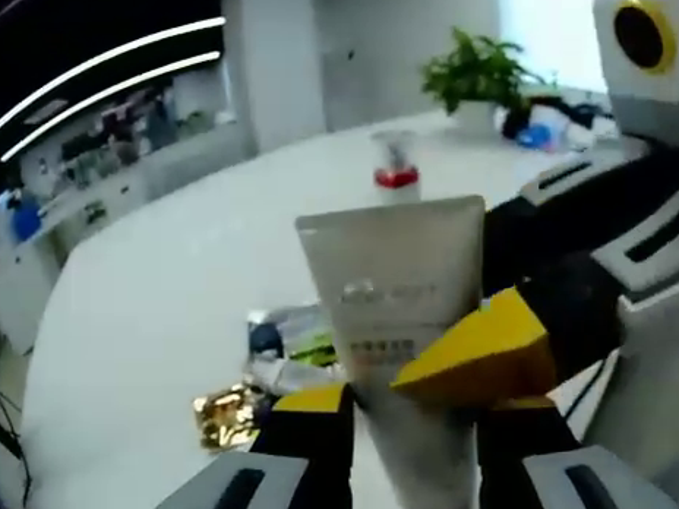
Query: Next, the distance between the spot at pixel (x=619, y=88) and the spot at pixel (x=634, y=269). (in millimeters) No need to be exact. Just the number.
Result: 77
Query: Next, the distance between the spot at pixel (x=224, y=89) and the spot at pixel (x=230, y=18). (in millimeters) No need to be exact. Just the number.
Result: 2233
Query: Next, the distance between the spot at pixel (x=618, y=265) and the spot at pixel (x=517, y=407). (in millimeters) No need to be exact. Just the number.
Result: 49
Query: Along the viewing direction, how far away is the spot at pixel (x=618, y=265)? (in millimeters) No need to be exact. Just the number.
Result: 56
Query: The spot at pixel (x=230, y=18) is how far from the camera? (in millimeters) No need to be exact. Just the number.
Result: 2106
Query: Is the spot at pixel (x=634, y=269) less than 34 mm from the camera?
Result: No.
